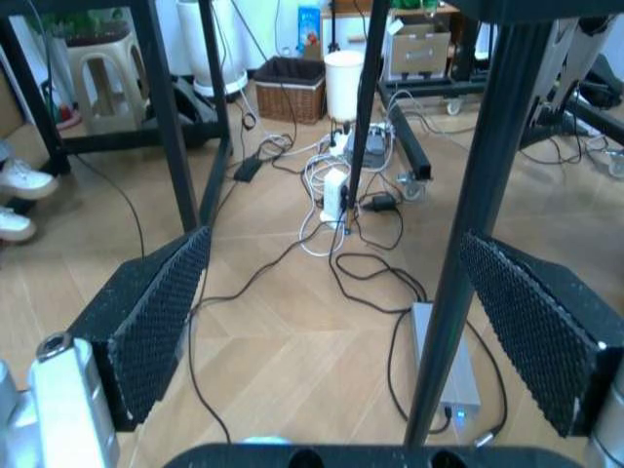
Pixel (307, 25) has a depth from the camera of 2.29 metres.
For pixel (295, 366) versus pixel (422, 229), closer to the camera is pixel (295, 366).
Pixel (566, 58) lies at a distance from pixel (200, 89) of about 2.08 metres.
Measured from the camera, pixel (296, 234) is 1.29 metres away.
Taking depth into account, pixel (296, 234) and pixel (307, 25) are 1.52 metres apart.
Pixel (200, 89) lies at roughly 2.23 metres from the camera.
